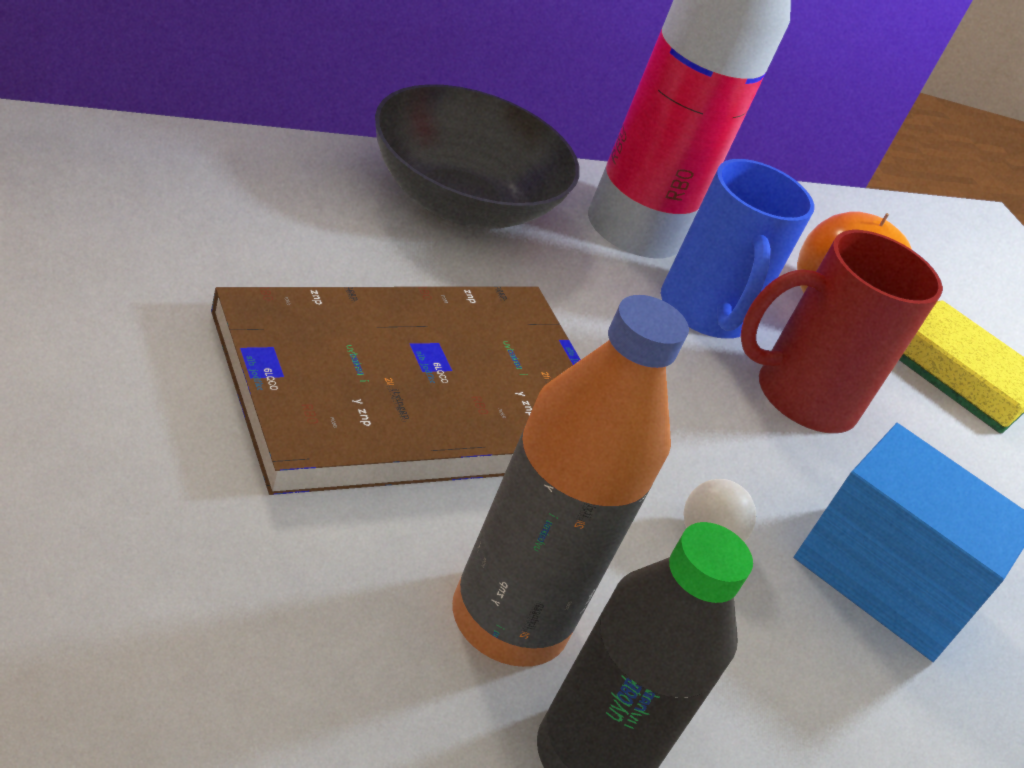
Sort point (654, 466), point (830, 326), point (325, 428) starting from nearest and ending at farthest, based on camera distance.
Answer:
point (654, 466) → point (325, 428) → point (830, 326)

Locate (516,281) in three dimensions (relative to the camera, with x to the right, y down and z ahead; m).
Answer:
(0.003, -0.069, 0.842)

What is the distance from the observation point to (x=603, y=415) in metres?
0.51

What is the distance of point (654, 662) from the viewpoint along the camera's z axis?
49.6cm

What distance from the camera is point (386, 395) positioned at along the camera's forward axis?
2.265ft

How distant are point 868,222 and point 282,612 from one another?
1.707 feet

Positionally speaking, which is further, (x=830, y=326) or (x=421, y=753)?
(x=830, y=326)

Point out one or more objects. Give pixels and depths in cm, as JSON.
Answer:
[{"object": "sponge", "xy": [969, 366], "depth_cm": 88.1}, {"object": "mug", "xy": [736, 245], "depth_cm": 81.7}]

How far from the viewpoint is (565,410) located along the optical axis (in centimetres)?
52.1

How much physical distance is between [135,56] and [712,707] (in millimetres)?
710

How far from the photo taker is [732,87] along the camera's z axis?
2.711 ft

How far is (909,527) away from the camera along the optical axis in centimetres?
66.6

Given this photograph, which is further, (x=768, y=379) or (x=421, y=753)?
(x=768, y=379)

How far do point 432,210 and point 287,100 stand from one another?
30.9 cm

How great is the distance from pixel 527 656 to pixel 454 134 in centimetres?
45.6

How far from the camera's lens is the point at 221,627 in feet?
1.87

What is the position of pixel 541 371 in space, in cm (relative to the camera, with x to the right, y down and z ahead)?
(1.8, -0.7, 74.7)

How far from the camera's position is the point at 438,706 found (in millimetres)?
573
